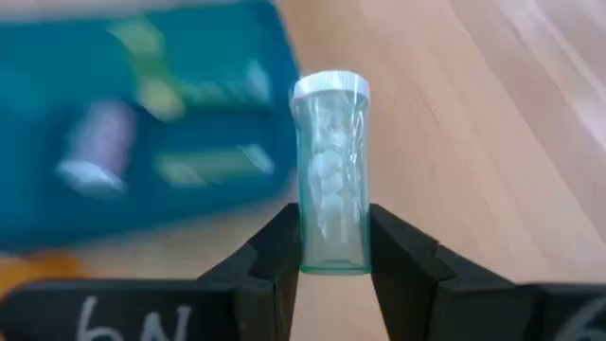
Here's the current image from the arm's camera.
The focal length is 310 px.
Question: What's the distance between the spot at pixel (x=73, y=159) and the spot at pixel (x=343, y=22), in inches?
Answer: ~9.9 inches

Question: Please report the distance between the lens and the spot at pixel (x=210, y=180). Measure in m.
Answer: ~0.202 meters

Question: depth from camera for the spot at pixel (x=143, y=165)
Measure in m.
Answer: ~0.206 meters

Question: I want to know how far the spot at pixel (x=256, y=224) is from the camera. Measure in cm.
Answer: ~19.5 centimeters

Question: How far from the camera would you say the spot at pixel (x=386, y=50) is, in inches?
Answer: ~11.1 inches

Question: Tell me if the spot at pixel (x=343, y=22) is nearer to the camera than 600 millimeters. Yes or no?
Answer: yes

